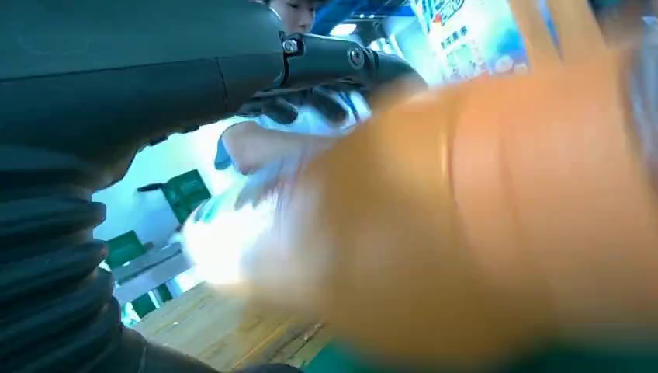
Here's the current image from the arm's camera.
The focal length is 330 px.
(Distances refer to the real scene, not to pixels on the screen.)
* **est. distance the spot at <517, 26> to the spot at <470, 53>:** 3.5 centimeters
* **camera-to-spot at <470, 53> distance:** 25.9 centimeters
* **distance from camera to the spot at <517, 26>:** 23.4 centimeters
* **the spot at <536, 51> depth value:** 23.8 centimeters
